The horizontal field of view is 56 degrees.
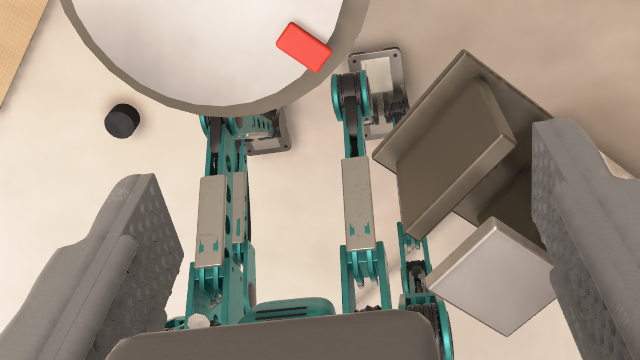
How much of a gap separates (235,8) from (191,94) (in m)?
0.06

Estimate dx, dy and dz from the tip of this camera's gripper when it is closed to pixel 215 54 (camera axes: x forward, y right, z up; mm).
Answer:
(178, -64, 73)

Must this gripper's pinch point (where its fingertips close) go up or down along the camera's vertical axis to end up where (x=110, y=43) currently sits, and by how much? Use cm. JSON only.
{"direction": "up", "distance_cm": 7.9}

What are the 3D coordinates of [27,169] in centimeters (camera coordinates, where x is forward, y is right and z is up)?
(151.6, -73.5, 2.6)

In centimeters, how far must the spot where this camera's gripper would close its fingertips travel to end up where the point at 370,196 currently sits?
63.9

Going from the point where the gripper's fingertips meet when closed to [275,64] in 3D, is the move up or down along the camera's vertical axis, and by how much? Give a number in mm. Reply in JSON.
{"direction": "up", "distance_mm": 68}

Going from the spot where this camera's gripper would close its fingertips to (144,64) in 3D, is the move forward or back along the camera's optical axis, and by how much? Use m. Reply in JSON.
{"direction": "forward", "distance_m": 0.183}

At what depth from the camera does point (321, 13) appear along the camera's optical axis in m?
0.32

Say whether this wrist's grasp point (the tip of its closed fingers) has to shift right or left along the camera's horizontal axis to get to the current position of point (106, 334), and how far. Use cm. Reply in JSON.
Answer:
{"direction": "left", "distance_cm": 4.9}

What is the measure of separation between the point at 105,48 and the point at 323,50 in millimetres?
122

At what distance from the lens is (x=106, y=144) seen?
1.47 meters

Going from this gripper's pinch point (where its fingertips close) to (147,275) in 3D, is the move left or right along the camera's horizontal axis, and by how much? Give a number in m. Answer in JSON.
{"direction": "left", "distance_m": 0.048}

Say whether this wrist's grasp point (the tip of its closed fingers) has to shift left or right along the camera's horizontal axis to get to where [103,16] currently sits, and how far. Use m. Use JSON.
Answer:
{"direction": "left", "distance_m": 0.124}

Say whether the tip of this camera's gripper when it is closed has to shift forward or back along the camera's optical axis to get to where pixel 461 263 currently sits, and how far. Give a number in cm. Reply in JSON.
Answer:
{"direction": "forward", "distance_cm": 13.4}

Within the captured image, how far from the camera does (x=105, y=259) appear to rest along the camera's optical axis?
127 millimetres

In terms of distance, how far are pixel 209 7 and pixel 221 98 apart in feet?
0.17

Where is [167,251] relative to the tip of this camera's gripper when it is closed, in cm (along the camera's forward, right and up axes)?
(0.1, -4.6, -1.5)

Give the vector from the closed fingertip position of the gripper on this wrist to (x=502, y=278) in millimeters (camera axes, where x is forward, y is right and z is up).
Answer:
(137, 83, -45)

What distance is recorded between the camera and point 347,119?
86.6 cm

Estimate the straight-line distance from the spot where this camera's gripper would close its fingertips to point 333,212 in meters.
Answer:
1.39
